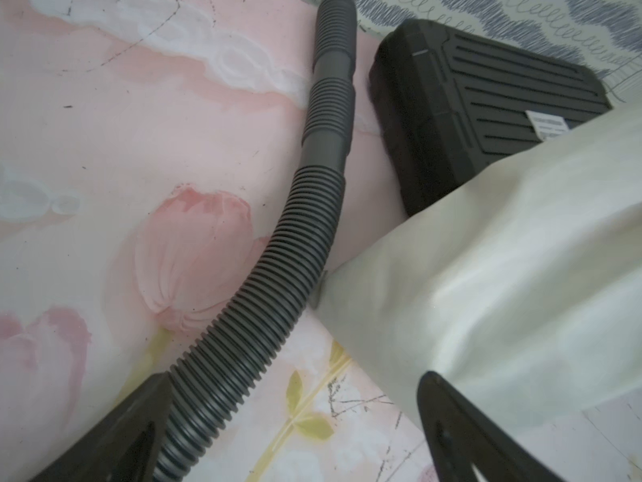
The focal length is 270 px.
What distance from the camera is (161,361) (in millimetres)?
170

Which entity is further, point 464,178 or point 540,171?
point 464,178

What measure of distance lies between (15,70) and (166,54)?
0.367 feet

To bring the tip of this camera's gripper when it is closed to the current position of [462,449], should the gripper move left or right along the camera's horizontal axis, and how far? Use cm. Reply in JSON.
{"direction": "right", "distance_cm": 4.8}

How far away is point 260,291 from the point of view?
176mm

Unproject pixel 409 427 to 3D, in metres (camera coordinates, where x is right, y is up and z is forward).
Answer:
(0.071, -0.143, 0.234)

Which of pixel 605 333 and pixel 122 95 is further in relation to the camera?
pixel 122 95

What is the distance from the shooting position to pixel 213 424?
14.4 cm

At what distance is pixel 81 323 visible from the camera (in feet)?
0.52

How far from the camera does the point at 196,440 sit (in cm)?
13.8

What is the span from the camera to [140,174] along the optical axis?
0.20 meters

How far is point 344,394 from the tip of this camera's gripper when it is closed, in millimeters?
140

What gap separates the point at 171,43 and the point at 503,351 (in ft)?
1.12

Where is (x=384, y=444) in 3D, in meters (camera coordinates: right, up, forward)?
(0.048, -0.148, 0.220)

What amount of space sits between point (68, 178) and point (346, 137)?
8.52 inches

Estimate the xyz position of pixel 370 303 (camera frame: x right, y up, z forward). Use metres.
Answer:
(0.031, -0.038, 0.180)

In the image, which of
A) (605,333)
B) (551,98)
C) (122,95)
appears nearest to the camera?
(605,333)

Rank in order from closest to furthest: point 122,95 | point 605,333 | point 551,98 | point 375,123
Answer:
point 605,333 < point 122,95 < point 375,123 < point 551,98

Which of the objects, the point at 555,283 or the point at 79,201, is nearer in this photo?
the point at 555,283

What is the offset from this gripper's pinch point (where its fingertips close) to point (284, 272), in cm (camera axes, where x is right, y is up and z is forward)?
(-1.6, 2.9, 8.7)

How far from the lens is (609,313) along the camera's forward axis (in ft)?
0.47

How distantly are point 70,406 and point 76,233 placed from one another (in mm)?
100

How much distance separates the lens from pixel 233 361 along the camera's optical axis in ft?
0.50

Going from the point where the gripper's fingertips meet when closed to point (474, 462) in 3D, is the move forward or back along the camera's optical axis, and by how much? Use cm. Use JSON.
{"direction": "back", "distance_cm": 2.1}

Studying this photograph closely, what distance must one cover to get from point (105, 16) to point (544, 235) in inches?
14.35

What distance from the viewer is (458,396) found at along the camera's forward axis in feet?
0.28

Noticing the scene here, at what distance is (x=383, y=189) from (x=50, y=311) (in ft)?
0.95
